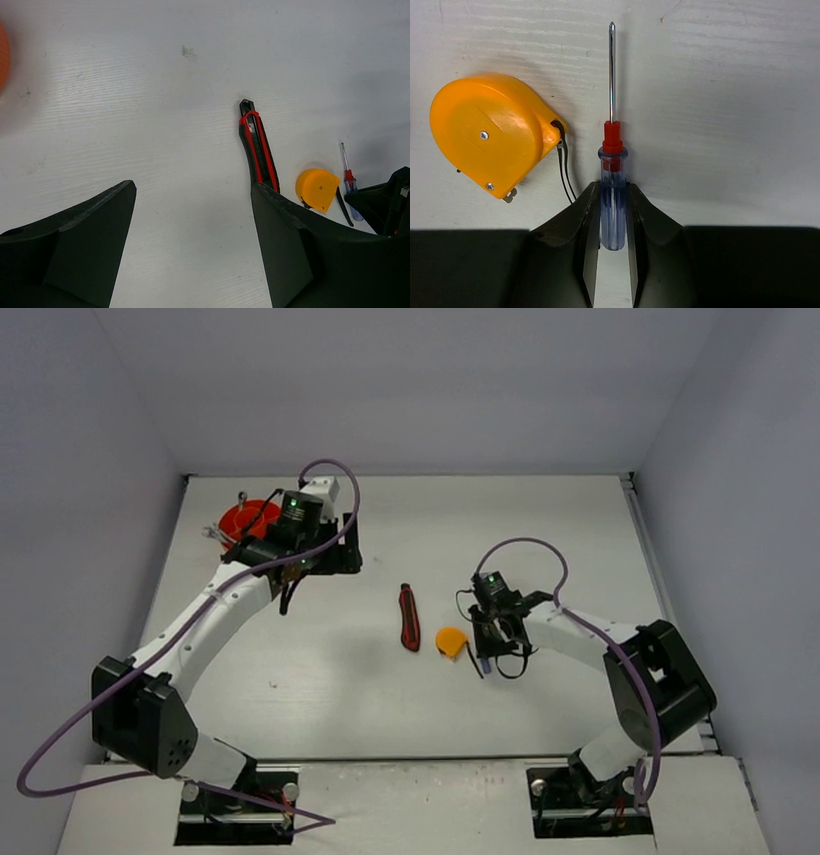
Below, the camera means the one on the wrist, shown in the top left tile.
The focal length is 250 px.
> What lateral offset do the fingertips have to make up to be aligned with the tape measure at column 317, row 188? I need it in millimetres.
Right: 167 mm
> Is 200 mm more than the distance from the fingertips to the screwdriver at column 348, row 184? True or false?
False
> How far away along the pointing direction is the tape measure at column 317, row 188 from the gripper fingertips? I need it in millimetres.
108 mm
